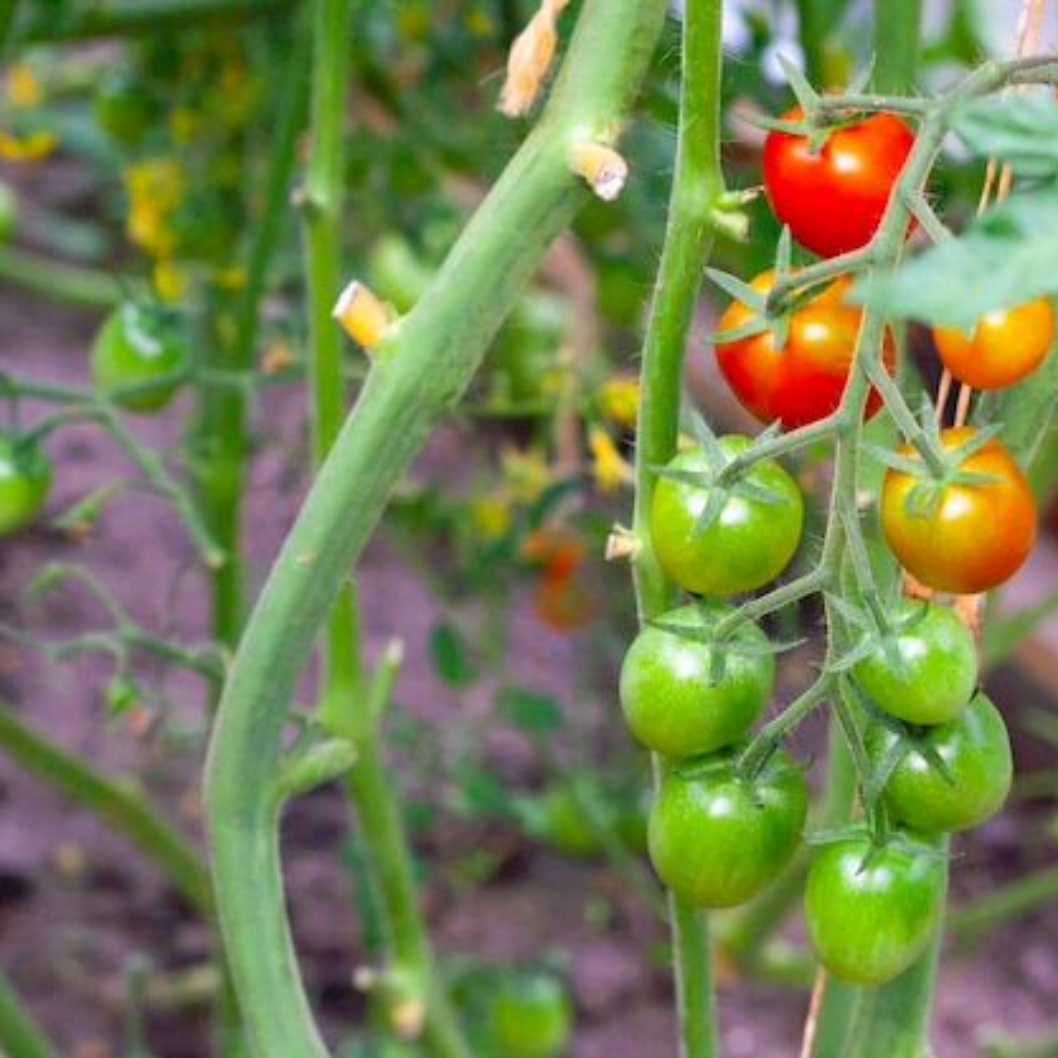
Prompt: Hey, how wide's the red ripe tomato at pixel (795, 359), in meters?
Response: about 0.034 m

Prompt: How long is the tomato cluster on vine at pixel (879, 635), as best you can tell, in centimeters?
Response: about 16.5 cm

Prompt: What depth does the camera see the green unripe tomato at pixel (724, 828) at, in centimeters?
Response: about 50.5 cm

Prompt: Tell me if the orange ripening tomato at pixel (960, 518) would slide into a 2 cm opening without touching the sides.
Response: no

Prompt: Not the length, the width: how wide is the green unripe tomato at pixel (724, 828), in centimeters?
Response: about 2.8 cm

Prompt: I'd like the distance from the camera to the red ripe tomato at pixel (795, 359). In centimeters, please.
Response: about 50.0 cm

